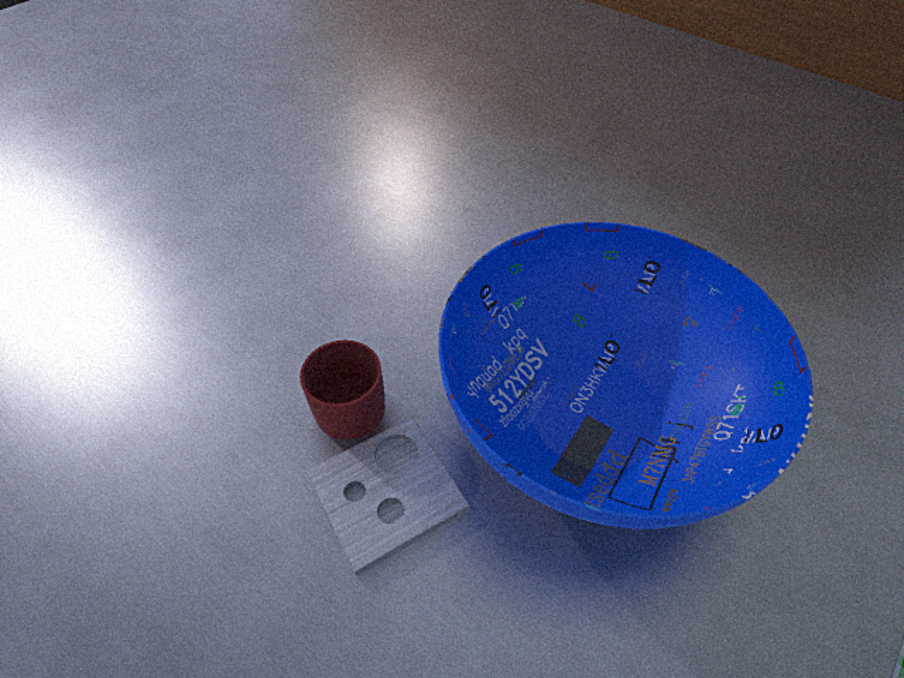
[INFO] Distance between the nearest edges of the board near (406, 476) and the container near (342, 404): 0.8 cm
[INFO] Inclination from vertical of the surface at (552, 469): 57 degrees
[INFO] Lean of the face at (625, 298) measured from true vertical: 46 degrees
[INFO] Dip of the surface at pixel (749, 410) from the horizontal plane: 50 degrees
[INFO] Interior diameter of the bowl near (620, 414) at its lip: 23.7 cm
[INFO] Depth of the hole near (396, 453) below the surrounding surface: 0.7 cm
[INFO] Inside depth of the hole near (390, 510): 0.8 cm
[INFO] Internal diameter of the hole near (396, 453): 3.2 cm
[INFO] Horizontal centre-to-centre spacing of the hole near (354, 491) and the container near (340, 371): 7.4 cm
